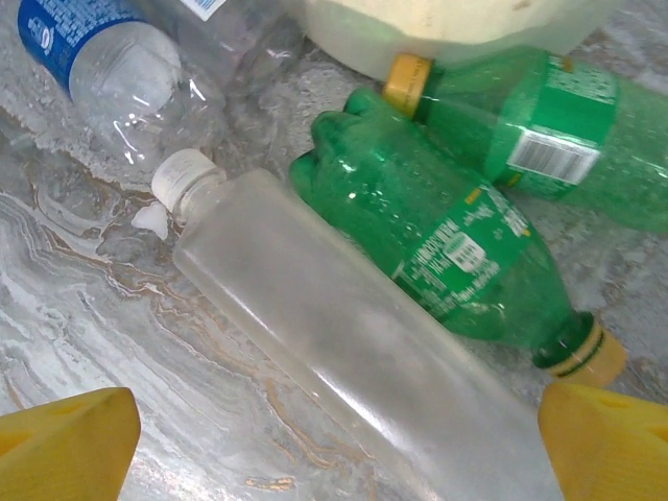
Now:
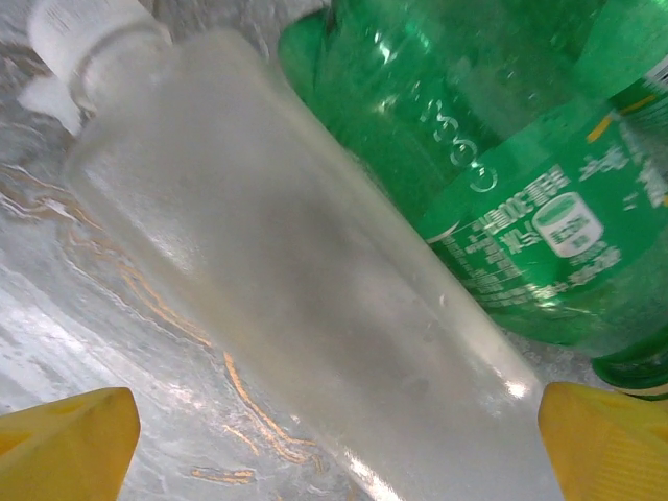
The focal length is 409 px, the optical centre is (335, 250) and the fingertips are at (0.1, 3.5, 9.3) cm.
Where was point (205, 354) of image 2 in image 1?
[252, 384]
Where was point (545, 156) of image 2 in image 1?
[441, 214]
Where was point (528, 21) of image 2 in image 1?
[427, 143]
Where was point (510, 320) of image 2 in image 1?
[454, 324]
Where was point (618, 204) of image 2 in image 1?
[491, 236]
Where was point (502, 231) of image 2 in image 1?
[429, 261]
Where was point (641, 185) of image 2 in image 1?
[504, 224]
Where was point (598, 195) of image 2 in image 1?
[478, 232]
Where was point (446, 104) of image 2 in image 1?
[383, 193]
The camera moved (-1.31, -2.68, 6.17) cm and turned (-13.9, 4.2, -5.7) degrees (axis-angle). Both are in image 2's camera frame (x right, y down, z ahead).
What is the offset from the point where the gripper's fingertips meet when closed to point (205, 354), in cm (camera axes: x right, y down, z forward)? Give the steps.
Match in image 1: (252, 384)
Lens distortion: small
Without the rotation = (252, 384) rotated by (13.9, -4.2, 5.7) degrees = (217, 272)
Parallax in y = 272 - 354 = -82 px
Pixels from centre = 272 - 250 = 22 px
Depth = (focal length · move down - pixels from centre · move ahead) / parallax = (409 · (-2.68) - 22 · 6.17) / (-82) = (-1096.12 - 135.74) / (-82) = -1231.86 / (-82) = 15.0 cm
Right of the camera = (x - centre x) · depth / focal length = (205 - 335) · 15.0 / 409 = -4.8 cm
Down from the camera = (y - centre y) · depth / focal length = (354 - 250) · 15.0 / 409 = 3.8 cm
From the fingertips = (right, down, depth) - fingertips = (-4.8, 3.8, 15.0) - (0.1, 3.5, 9.3) = (-4.9, 0.3, 5.7) cm
If I closed now, would that point be between the fingertips? no
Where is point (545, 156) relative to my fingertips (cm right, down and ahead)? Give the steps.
Match in image 1: (441, 214)
Lens distortion: small
Without the rotation = (441, 214) rotated by (13.9, -4.2, 5.7) degrees = (422, 121)
Parallax in x = 422 - 545 = -123 px
Pixels from centre = 422 - 335 = 87 px
Depth = (focal length · move right - pixels from centre · move ahead) / parallax = (409 · (-1.31) - 87 · 6.17) / (-123) = (-535.79 - 536.79) / (-123) = -1072.58 / (-123) = 8.7 cm
Right of the camera = (x - centre x) · depth / focal length = (545 - 335) · 8.7 / 409 = 4.5 cm
Down from the camera = (y - centre y) · depth / focal length = (156 - 250) · 8.7 / 409 = -2.0 cm
From the fingertips = (right, down, depth) - fingertips = (4.5, -2.0, 8.7) - (0.1, 3.5, 9.3) = (4.4, -5.5, -0.6) cm
If I closed now, would that point be between the fingertips? no
